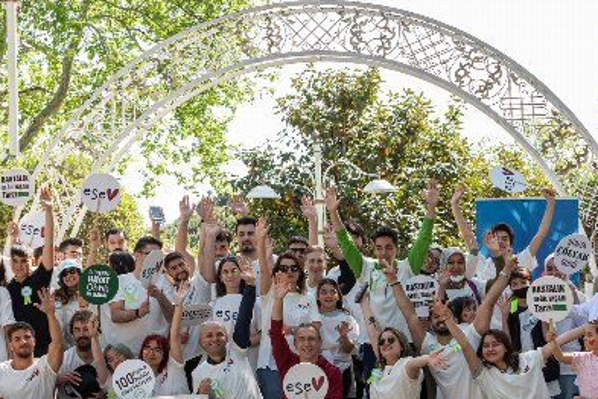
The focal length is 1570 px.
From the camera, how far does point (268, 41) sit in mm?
17393

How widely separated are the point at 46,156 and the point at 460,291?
22.2ft

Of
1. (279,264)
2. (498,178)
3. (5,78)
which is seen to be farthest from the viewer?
(5,78)

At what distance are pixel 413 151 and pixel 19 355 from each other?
19.3 m

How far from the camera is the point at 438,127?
30985 mm

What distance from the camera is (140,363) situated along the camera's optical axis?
1153 cm

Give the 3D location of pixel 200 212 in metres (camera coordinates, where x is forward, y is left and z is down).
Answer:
(12.99, 0.82, 0.11)

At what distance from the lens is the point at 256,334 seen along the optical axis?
39.2ft

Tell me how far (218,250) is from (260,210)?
58.3 feet

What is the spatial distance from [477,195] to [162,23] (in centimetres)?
704

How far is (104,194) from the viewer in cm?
1484

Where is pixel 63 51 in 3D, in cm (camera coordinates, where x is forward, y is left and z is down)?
(2640, 399, -252)

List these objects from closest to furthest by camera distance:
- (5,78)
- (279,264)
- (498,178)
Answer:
1. (279,264)
2. (498,178)
3. (5,78)

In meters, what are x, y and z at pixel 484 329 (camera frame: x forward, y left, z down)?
(11.54, -1.35, 0.95)

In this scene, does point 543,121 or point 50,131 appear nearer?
point 543,121

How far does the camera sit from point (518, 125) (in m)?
16.9

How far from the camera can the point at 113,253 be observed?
1285 centimetres

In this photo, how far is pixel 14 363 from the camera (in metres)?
11.8

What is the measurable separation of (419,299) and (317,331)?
84 centimetres

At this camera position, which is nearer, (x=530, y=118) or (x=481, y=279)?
(x=481, y=279)

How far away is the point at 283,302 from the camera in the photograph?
1176 cm

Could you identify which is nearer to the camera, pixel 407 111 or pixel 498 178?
pixel 498 178

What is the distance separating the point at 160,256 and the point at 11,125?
5880 mm
